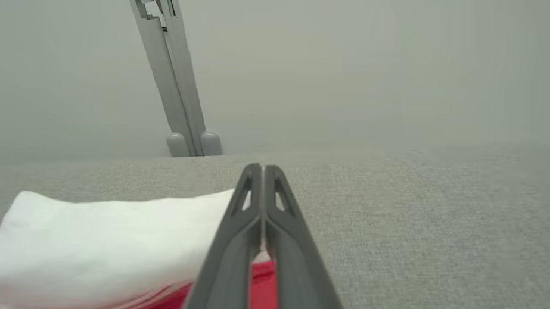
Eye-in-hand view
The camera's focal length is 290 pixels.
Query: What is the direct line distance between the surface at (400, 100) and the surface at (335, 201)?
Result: about 15.7 in
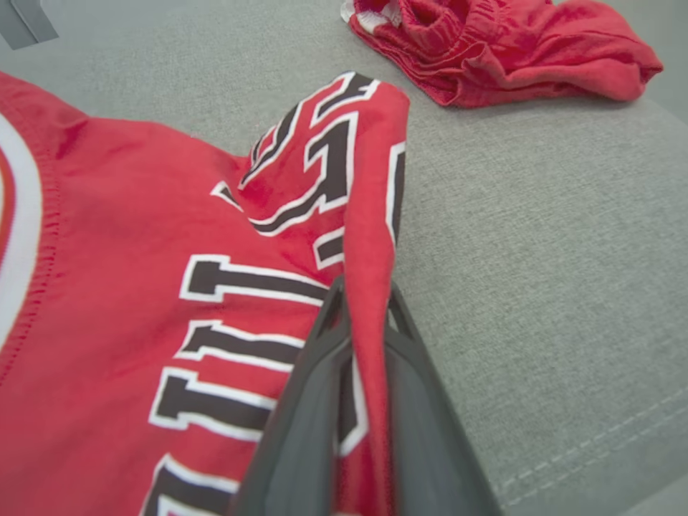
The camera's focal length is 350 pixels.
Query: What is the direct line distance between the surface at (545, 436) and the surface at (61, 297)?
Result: about 6.0 in
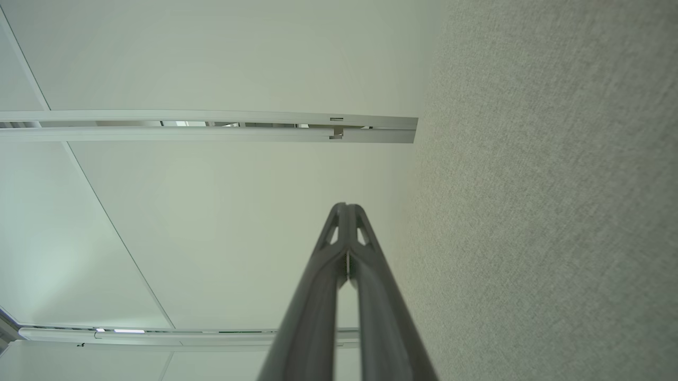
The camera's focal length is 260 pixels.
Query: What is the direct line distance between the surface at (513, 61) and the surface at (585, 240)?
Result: about 5.2 in
